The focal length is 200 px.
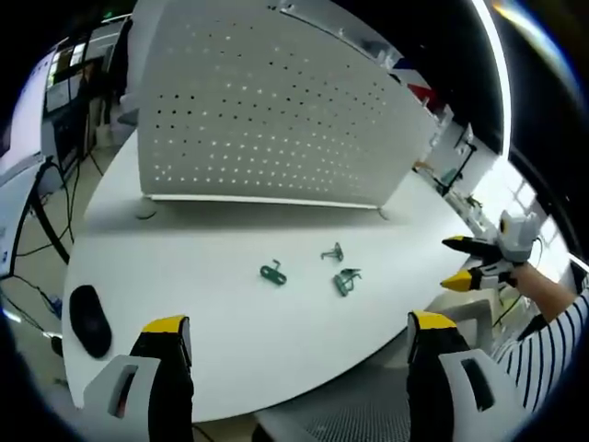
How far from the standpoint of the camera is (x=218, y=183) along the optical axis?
35.8 centimetres

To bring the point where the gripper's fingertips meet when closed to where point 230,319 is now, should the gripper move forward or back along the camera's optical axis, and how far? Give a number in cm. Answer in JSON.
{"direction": "forward", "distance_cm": 11.1}

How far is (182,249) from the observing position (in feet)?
0.912

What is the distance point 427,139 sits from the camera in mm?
469

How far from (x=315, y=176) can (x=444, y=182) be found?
203.1 centimetres

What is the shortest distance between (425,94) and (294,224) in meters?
4.363

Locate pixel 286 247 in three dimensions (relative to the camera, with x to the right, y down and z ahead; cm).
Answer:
(-2.0, 4.1, 37.0)

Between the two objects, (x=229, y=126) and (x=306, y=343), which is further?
(x=229, y=126)

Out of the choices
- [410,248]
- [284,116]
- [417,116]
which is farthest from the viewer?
[410,248]

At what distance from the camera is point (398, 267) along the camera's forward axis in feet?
1.512

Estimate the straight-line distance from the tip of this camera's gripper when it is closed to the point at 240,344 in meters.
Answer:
0.158

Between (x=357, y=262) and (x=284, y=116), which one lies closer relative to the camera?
(x=284, y=116)

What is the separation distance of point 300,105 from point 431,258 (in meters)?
0.641

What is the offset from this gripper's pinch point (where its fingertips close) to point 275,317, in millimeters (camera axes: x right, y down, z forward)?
(-29, 84, 140)

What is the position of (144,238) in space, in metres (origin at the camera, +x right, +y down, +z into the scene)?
(-0.256, 0.023, 0.256)

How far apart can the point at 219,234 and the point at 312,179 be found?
241 mm

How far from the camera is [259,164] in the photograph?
14.31 inches

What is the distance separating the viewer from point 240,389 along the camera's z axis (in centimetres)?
17.0

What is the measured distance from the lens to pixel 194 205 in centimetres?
35.1

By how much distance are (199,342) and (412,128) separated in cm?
64.4

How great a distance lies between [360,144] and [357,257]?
261mm

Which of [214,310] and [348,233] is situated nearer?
[214,310]

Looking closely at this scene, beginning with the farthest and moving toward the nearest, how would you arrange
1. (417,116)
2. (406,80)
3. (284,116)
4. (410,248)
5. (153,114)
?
(406,80) → (410,248) → (417,116) → (284,116) → (153,114)

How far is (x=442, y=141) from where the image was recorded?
341.1 cm

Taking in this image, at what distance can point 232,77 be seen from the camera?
0.220 meters

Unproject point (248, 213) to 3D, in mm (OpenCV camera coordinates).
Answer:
(-101, -26, 395)

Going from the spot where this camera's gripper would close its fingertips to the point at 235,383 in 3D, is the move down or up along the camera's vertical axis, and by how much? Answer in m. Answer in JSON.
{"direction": "down", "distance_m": 0.144}
